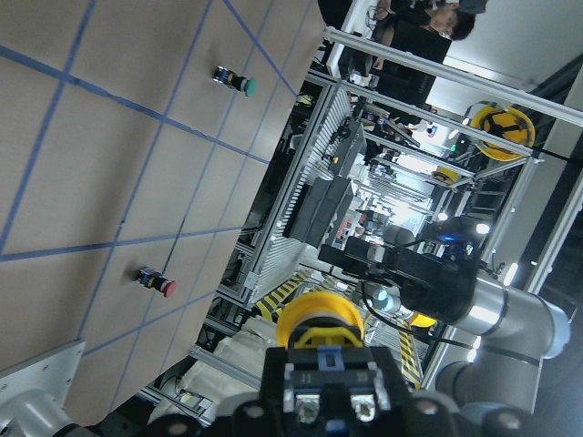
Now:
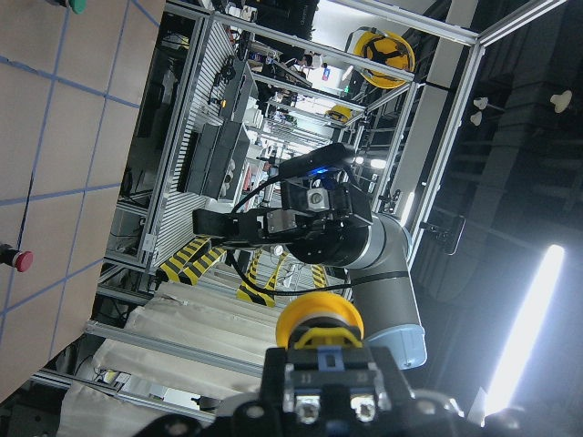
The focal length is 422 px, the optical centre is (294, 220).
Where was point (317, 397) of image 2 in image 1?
moved
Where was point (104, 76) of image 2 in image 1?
[249, 139]
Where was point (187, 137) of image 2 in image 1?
[299, 189]
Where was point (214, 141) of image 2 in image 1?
[323, 194]
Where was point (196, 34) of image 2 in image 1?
[322, 98]
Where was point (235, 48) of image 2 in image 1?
[352, 109]
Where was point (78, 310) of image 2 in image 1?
[188, 334]
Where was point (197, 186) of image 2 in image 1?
[301, 233]
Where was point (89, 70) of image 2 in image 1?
[240, 134]
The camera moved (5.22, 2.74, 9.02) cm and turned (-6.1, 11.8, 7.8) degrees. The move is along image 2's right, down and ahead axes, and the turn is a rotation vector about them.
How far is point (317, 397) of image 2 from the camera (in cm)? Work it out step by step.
In image 1: it moved, so can't triangulate
Depth by eye ≈ 12.0 cm
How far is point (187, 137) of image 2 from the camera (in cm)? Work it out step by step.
In image 1: (299, 189)
Lens distortion: small
Without the rotation = (299, 189) rotated by (6.1, -11.8, -7.8) degrees = (203, 148)
Disparity in x = 203 - 187 = 16 px
Pixels from centre = 203 - 294 = -91 px
Depth = (focal length * move right - pixels from centre * move ahead) / disparity = (422 * 5.22 - (-91) * 9.02) / 16 = (2202.84 - (-820.82)) / 16 = 3023.66 / 16 = 189.0 cm
